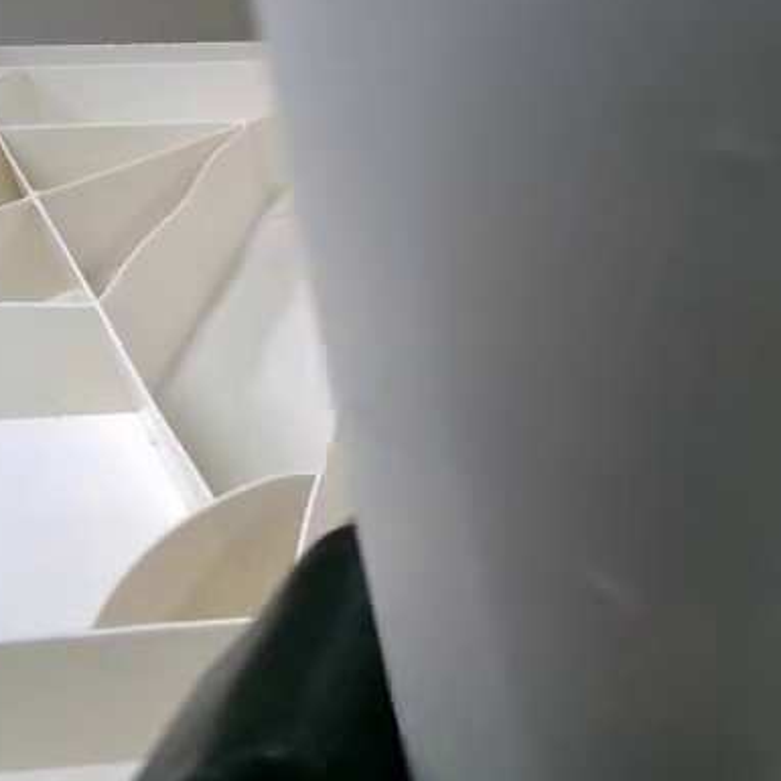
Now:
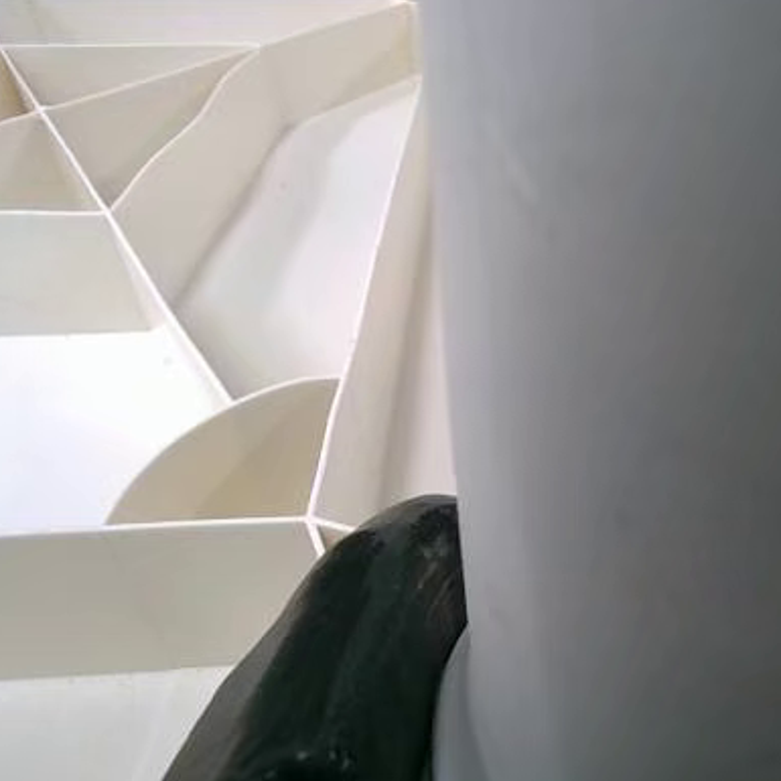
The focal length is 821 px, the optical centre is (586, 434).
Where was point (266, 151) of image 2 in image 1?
[252, 225]
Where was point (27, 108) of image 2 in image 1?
[20, 193]
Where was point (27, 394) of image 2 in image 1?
[15, 480]
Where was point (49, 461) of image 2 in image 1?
[36, 549]
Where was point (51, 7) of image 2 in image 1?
[45, 87]
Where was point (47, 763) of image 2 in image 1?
out of view
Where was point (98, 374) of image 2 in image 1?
[85, 458]
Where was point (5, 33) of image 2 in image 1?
out of view
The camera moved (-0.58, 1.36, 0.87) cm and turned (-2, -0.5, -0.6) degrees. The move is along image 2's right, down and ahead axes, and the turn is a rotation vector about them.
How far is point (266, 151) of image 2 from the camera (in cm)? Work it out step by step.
Match in image 1: (252, 225)
Lens distortion: small
Corrected for the turn = (252, 225) rotated by (2, 0.5, 0.6) degrees = (260, 192)
Shift in y = 192 - 151 = 41 px
Pixels from centre = 192 - 434 = -242 px
Depth = (focal length * move down - pixels from centre * move ahead) / shift = (821 * 1.36 - (-242) * 0.87) / 41 = (1116.56 - (-210.54)) / 41 = 1327.1 / 41 = 32.4 cm
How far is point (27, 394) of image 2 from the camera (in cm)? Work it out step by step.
Match in image 1: (15, 480)
Lens distortion: small
Corrected for the turn = (15, 480) rotated by (2, 0.5, 0.6) degrees = (26, 445)
Shift in y = 445 - 394 = 51 px
Pixels from centre = 445 - 434 = 11 px
Depth = (focal length * move down - pixels from centre * move ahead) / shift = (821 * 1.36 - 11 * 0.87) / 51 = (1116.56 - 9.57) / 51 = 1106.99 / 51 = 21.7 cm
